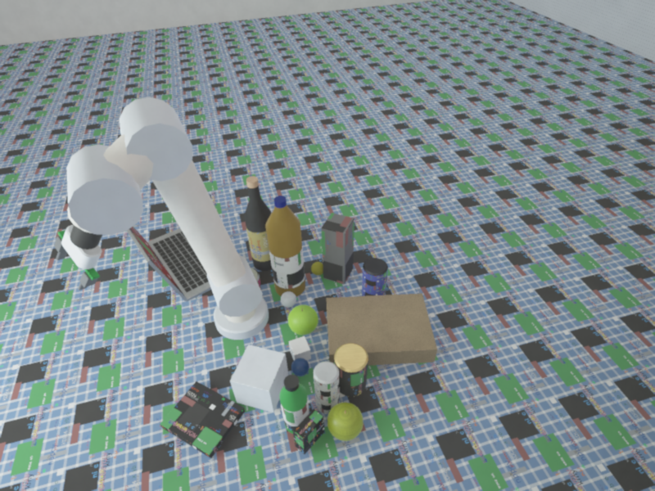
The range from the camera to the bottle at x=286, y=249 is 111 cm.
The camera is separated from the ball at x=300, y=367 by 102 cm.
From the viewpoint of this photo, the spot at x=315, y=421 is 89 cm away.
Looking through the camera, the box at x=259, y=378 is about 94 cm away.
The distance separating the box at x=259, y=378 and the spot at x=382, y=289 is roughly 41 cm.
